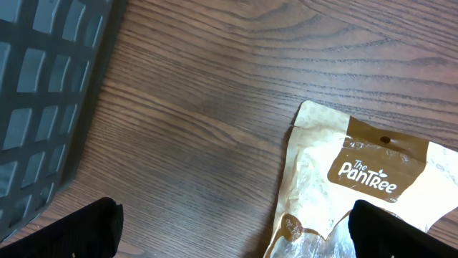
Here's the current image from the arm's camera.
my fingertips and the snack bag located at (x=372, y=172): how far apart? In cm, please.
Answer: 16.4 centimetres
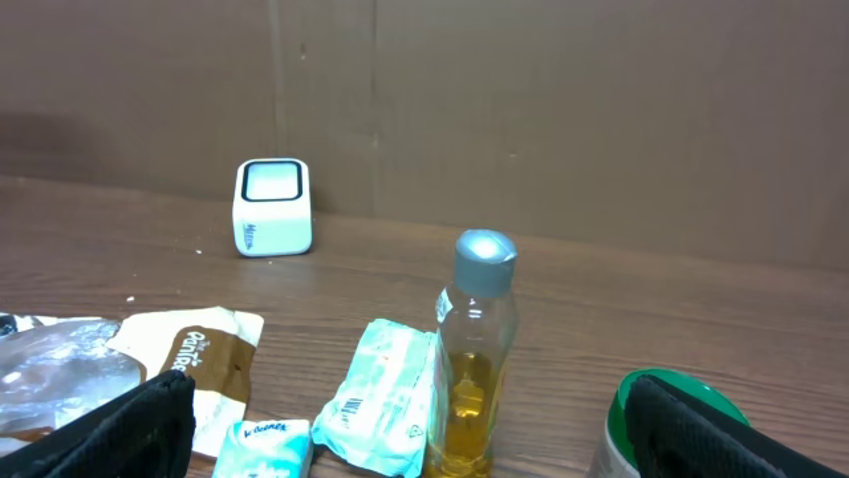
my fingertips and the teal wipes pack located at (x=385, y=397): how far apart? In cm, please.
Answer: 21.7 centimetres
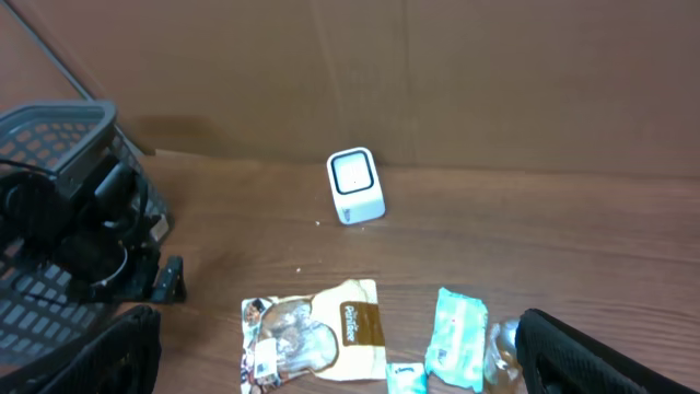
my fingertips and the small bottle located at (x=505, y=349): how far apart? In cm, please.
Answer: 33.6 centimetres
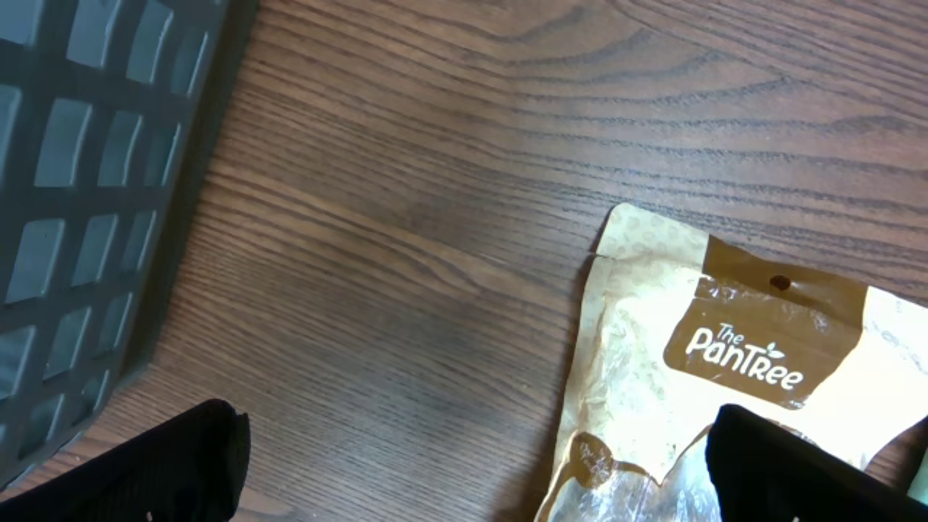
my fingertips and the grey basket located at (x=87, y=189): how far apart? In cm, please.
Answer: 14.7 centimetres
